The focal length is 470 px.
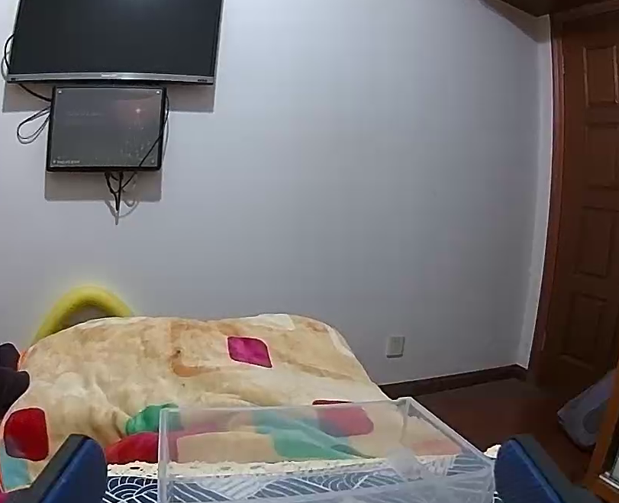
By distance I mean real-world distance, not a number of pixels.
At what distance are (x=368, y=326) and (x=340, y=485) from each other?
1.561 m

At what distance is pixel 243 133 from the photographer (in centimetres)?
164.4

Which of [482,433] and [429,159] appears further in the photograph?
[429,159]

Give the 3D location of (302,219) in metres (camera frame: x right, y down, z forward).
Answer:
(-0.026, -0.122, 1.774)

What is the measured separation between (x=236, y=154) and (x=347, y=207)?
483mm

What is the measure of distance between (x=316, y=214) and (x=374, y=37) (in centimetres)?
79.7

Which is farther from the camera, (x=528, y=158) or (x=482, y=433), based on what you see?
(x=528, y=158)

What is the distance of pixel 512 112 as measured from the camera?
214.7cm

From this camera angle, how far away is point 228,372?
0.785 metres

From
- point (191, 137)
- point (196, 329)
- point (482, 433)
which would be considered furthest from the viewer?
point (482, 433)

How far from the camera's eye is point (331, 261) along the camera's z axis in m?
1.843

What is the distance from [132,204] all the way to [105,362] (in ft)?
2.848

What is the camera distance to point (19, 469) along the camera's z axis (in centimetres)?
53.5

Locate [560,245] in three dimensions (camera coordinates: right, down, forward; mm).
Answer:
(1257, -60, 2123)

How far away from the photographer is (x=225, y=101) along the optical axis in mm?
1604

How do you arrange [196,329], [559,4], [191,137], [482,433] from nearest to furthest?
[196,329] < [191,137] < [482,433] < [559,4]

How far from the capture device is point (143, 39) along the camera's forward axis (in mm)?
1399

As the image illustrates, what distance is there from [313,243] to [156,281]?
60.4 centimetres

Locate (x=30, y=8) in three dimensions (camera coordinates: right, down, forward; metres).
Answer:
(-0.922, -0.851, 1.226)

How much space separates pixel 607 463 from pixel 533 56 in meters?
2.021

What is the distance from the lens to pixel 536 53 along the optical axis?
219.3 centimetres

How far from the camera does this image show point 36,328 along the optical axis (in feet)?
4.666

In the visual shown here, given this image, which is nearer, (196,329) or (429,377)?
(196,329)
